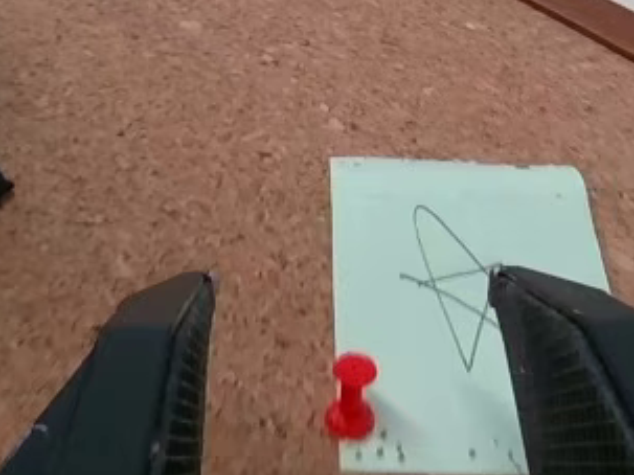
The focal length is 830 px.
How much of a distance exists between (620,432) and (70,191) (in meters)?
0.12

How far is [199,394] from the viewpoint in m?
0.10

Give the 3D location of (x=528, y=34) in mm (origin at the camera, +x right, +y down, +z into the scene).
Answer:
(56, -54, 221)

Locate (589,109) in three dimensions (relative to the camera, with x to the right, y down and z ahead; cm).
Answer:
(6.4, -3.0, 19.8)

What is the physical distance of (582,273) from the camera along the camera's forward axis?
0.16 metres

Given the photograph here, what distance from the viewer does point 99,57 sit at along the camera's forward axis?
201mm

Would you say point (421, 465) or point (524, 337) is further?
point (421, 465)

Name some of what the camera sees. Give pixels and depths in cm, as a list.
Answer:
- green note [461, 308]: 15.1 cm
- red pin [350, 394]: 12.9 cm

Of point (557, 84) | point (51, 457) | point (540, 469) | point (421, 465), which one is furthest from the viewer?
point (557, 84)

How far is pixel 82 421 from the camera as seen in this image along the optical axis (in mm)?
70

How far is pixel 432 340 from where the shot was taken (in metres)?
0.15

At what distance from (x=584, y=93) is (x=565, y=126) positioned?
16mm

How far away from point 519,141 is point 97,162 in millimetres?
93

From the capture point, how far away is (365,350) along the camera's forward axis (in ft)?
0.47

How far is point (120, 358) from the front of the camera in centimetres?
7.9

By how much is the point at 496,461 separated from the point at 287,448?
0.03 m

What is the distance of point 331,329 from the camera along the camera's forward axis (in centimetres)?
14.7

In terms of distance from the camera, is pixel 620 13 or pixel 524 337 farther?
pixel 620 13
